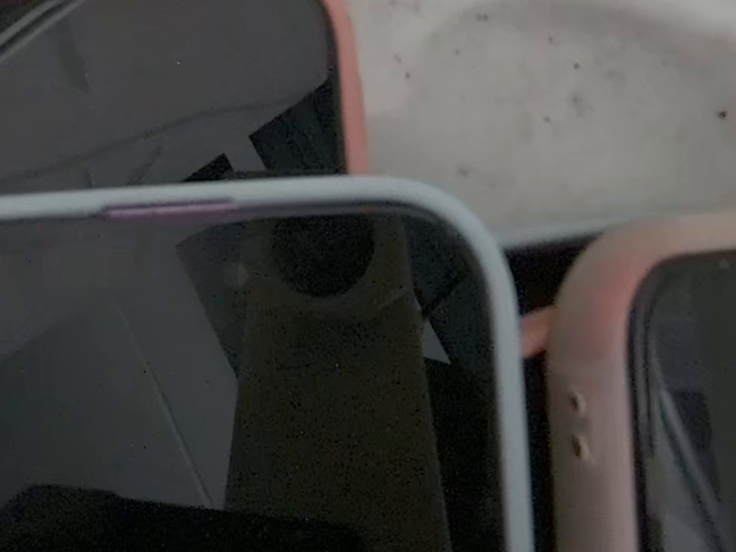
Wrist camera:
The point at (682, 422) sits 4.3 inches from the camera.
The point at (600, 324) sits 4.0 inches from the camera.
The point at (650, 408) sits 4.2 inches from the camera.
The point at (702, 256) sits 4.3 inches from the camera.
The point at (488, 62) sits 4.9 inches from the camera.
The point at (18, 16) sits 3.5 inches from the camera.
